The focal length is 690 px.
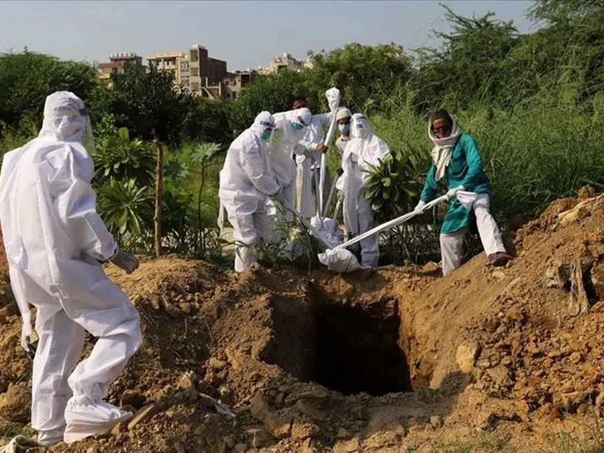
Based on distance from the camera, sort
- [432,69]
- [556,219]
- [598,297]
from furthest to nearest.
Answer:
[432,69]
[556,219]
[598,297]

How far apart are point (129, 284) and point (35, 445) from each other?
1974 mm

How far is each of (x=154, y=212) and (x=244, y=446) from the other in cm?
381

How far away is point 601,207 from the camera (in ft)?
15.9

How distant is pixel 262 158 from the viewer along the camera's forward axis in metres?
6.31

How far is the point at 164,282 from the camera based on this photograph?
5217mm

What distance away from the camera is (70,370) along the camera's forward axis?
3.55m

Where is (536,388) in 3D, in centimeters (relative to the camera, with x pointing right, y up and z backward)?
(125, -86, -360)

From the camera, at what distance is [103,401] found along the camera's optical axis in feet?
11.3

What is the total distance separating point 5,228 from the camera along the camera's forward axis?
3413 mm

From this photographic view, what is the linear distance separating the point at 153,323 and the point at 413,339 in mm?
2059

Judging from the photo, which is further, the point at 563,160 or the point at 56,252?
the point at 563,160

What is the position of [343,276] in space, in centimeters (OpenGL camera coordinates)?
(37, -45, -609)

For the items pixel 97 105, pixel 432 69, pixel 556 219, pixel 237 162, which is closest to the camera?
pixel 556 219

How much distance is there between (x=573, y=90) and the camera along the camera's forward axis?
7994mm

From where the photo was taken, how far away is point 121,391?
3.97 meters

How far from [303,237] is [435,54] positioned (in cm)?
1137

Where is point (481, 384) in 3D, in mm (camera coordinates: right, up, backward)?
(996, -875, -3767)

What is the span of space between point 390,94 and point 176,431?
904 centimetres

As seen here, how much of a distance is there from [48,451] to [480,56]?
50.7 feet

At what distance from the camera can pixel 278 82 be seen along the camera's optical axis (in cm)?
2324

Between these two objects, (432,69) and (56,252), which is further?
(432,69)
